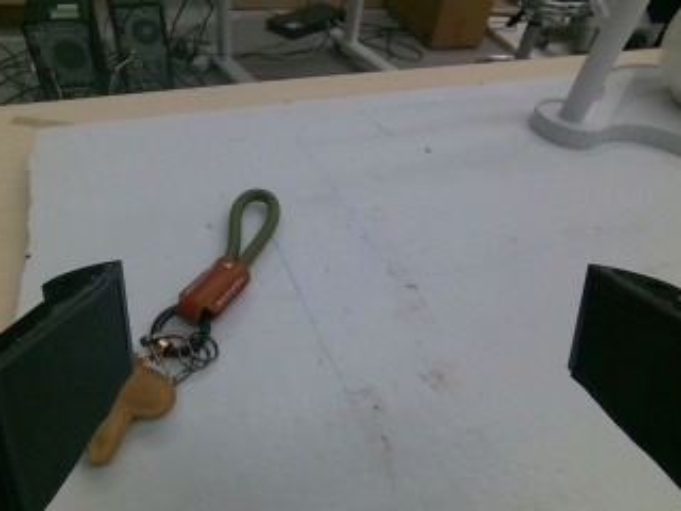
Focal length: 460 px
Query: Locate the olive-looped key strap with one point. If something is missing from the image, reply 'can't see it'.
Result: [218, 284]
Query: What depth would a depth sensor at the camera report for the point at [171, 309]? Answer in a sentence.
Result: It's 21.7 centimeters away.
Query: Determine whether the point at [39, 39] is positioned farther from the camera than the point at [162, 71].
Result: nope
